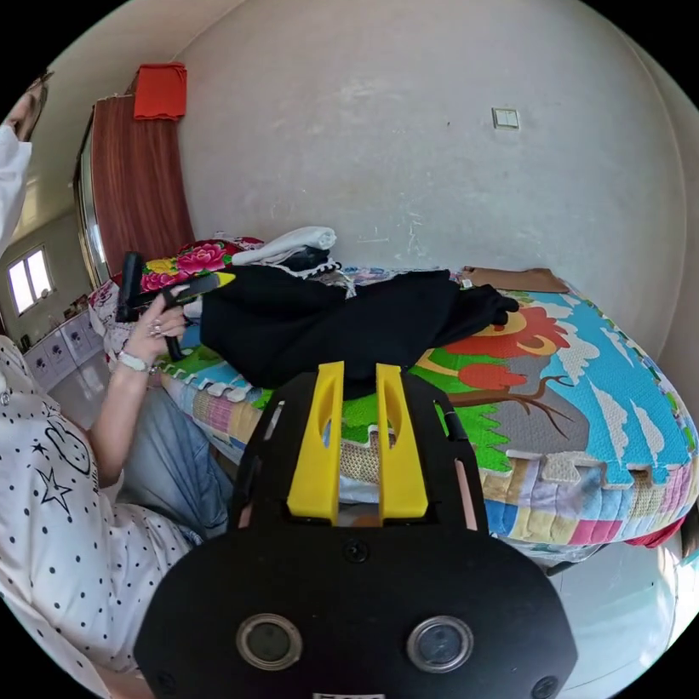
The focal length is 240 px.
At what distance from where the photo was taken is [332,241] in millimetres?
1257

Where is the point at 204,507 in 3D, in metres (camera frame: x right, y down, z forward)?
(-0.492, 0.515, 0.612)

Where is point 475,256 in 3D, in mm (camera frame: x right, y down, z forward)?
(644, -488, 1092)

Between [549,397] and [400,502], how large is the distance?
36.0 cm

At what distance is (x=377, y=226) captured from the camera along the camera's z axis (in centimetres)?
123.9

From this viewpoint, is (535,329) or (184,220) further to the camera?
(184,220)

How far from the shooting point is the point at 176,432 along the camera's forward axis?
58.7 centimetres

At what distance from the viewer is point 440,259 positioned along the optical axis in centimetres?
118.2

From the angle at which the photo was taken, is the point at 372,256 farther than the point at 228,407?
Yes

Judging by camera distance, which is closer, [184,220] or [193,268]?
[193,268]

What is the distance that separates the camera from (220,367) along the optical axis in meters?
0.564

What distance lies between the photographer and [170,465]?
20.11 inches

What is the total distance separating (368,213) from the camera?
1220mm

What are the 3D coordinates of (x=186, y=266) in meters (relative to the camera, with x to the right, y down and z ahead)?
(-0.949, -0.491, 1.175)

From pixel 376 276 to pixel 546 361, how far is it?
1.041 meters

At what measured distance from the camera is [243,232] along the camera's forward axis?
1.625 meters

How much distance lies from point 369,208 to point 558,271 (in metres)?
1.054

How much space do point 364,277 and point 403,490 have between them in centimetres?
129.3

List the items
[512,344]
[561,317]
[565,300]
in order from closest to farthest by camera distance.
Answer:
[512,344] < [561,317] < [565,300]

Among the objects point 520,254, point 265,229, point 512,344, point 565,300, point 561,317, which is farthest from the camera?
point 265,229

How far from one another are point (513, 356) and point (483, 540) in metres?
0.442

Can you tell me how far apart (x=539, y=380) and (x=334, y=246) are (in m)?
1.346

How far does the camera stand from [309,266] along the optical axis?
3.673ft
